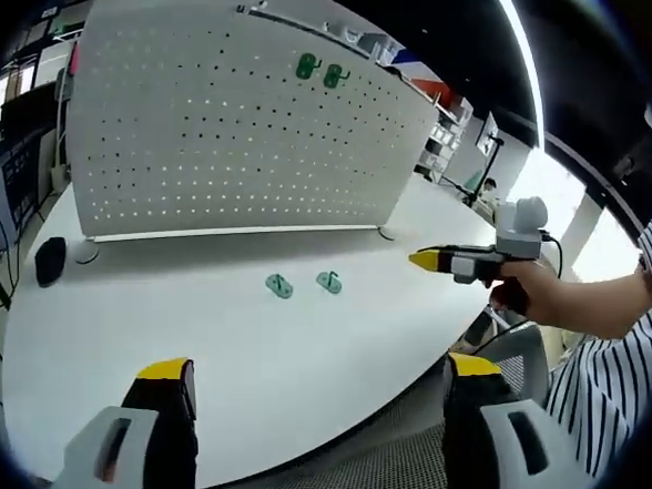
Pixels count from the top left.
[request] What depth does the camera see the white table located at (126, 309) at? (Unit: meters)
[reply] 0.215 m
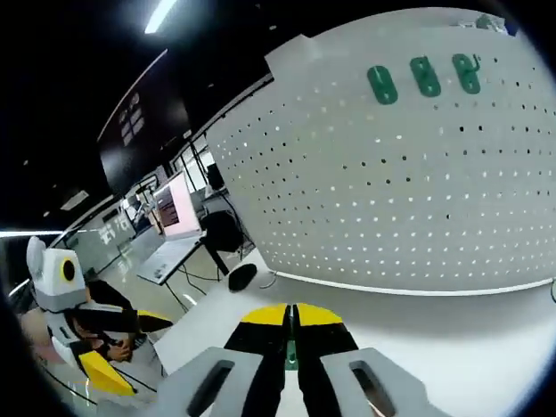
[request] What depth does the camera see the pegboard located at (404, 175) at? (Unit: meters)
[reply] 0.180 m
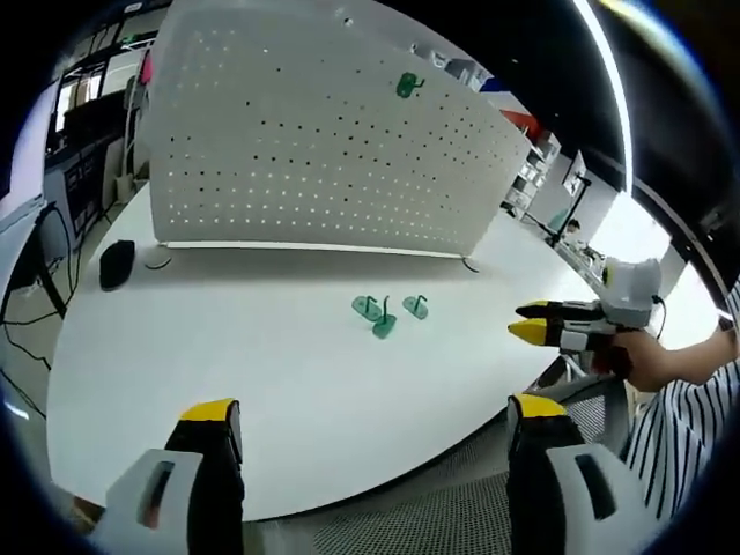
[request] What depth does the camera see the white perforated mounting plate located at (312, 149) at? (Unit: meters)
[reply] 0.304 m
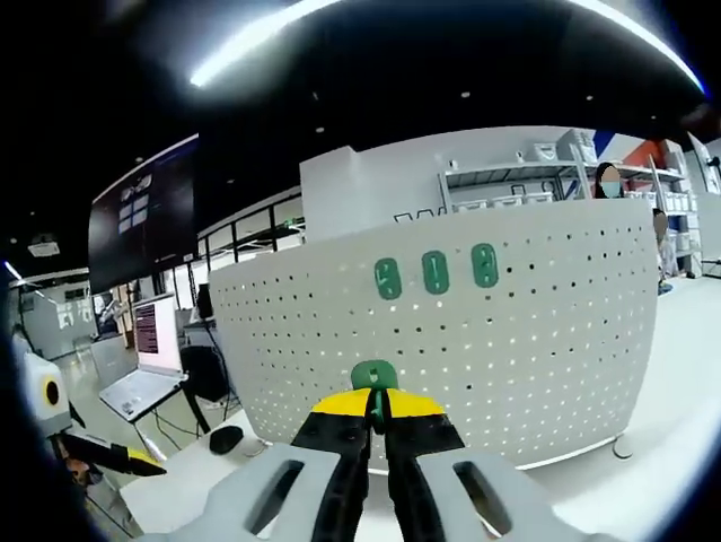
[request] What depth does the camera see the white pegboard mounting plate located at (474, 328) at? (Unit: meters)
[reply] 0.225 m
